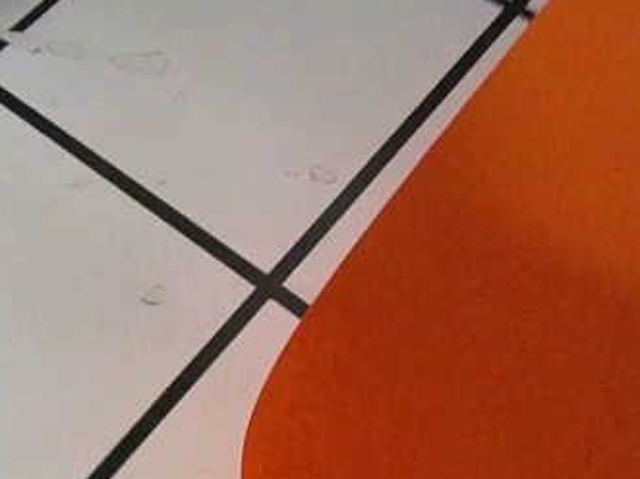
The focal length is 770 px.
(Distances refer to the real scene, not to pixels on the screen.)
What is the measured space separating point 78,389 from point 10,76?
0.289 feet

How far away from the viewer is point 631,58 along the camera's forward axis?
19.2 cm

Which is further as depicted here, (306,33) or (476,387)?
(306,33)

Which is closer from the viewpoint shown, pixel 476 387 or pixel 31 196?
pixel 476 387

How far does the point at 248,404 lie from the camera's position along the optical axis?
0.505 feet

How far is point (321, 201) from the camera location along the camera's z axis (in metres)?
0.178

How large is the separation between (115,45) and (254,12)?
0.037m

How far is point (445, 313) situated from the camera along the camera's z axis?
16.0 cm

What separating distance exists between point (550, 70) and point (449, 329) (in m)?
0.071

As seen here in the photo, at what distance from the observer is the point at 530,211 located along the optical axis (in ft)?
0.564

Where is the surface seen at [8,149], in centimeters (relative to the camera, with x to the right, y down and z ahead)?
(-7.6, -2.2, 18.2)

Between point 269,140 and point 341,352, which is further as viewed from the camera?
point 269,140

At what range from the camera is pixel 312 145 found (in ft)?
0.607

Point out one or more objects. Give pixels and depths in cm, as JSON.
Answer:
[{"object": "orange paper", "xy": [577, 346], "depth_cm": 15.8}]

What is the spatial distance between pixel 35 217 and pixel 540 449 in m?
0.120

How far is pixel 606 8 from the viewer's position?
0.653 ft

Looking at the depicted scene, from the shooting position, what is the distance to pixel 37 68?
0.636 ft

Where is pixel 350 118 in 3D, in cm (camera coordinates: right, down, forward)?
(0.7, -2.9, 18.9)
